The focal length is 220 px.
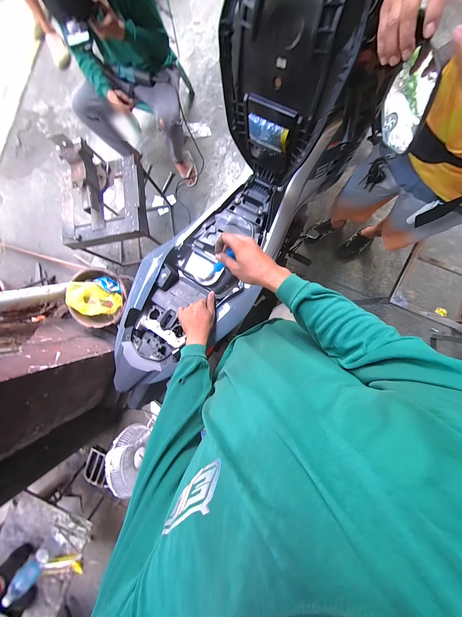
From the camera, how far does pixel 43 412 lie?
3.329ft

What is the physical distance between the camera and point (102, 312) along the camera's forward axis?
138.0cm

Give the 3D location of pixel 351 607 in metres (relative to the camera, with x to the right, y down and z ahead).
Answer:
(0.064, 0.159, 0.118)

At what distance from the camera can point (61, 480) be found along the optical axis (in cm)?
166.5

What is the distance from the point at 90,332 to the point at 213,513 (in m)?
1.576

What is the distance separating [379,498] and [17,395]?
1.180 meters

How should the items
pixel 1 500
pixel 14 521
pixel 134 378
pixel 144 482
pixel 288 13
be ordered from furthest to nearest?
1. pixel 14 521
2. pixel 1 500
3. pixel 134 378
4. pixel 288 13
5. pixel 144 482

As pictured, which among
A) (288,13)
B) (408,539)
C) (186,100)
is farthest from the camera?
(186,100)

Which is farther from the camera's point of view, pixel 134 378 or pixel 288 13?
pixel 134 378

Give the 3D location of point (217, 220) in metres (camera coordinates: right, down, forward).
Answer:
(-0.045, -0.298, 0.749)

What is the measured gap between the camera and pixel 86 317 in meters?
1.346

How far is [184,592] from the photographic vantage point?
0.556 feet

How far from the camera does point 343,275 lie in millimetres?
1385

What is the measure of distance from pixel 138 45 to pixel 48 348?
1.442 meters

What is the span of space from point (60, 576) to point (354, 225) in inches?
103.77

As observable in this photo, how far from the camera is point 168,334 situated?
673 millimetres

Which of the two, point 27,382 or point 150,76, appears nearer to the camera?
point 27,382

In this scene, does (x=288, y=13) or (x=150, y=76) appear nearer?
(x=288, y=13)

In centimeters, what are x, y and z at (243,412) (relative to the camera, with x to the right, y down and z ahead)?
(1.6, 13.5, 28.8)

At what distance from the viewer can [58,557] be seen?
1.176 meters

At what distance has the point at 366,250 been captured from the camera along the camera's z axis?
135.8 centimetres

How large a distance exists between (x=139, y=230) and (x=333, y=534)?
1.205m

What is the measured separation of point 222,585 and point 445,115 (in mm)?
875
